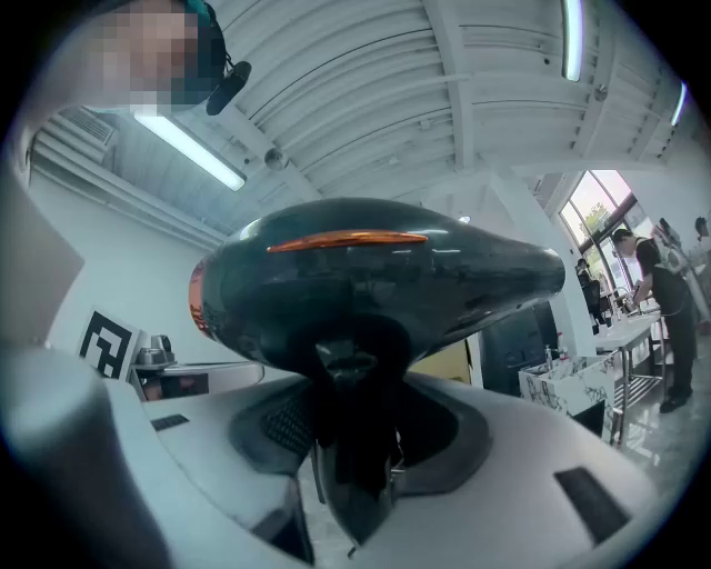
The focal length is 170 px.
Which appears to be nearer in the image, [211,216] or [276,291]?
[276,291]

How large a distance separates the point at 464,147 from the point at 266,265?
6.941ft

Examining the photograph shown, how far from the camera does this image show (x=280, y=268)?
61 mm

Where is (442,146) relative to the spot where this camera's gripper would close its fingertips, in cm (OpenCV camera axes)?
(92.1, -157.9, 126.8)

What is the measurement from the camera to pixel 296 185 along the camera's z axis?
156.8 centimetres

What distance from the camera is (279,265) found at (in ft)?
0.20

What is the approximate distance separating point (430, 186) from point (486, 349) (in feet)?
5.81

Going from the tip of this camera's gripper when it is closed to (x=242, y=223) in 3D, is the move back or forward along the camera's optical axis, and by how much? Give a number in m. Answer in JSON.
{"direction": "forward", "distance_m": 1.989}

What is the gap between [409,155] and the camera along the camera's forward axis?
1.49m

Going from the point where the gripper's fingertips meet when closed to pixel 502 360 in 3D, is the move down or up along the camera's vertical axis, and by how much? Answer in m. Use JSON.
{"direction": "down", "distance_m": 0.590}

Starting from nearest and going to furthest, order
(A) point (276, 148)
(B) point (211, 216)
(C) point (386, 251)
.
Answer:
1. (C) point (386, 251)
2. (A) point (276, 148)
3. (B) point (211, 216)

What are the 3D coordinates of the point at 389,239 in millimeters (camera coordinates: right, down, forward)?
(12, -18, 60)

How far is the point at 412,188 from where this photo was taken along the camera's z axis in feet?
5.39

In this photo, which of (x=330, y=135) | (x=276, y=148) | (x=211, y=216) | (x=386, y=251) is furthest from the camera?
(x=211, y=216)

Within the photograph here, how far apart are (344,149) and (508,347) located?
2.42m

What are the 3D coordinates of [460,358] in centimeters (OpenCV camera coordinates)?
(75.1, 51.4, 106.6)

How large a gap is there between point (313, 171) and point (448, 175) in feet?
4.82

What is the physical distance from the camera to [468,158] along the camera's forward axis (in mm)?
1321

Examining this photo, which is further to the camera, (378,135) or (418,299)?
(378,135)

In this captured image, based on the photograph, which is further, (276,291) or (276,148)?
(276,148)

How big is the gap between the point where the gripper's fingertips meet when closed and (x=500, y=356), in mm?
1755

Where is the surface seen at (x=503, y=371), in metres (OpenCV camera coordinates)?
(1.287, 0.737, 1.111)

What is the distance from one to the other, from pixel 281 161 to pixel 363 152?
33.33 inches

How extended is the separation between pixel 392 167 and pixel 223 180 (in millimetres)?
1743

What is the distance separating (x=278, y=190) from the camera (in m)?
1.73

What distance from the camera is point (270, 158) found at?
107.0 centimetres

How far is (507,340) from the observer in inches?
46.05
